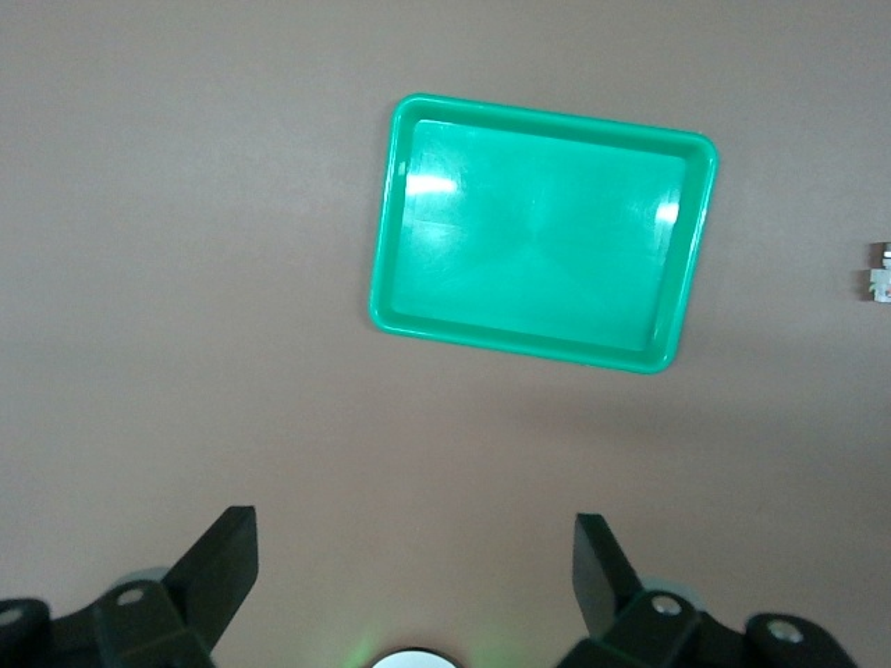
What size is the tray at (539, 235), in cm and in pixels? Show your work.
True size ~ 33.6 cm
Edge pixels: (381, 211), (697, 257)
Size in the image = sqrt((697 - 381)**2 + (257 - 211)**2) = 319 px
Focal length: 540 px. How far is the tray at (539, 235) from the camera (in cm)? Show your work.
Distance from the camera = focal length * true size / size in the image = 540 * 33.6 / 319 = 56.9 cm
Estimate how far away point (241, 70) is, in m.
0.57
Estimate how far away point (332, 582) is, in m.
0.68
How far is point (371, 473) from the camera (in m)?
0.65
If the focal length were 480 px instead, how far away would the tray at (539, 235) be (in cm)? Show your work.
Distance from the camera = focal length * true size / size in the image = 480 * 33.6 / 319 = 50.6 cm
